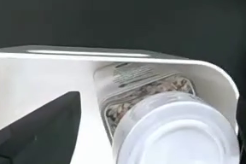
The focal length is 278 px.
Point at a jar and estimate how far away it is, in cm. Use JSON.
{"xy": [172, 144], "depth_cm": 9.1}
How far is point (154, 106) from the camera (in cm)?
9.3
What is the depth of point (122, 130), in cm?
9.5
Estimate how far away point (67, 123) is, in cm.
8.8
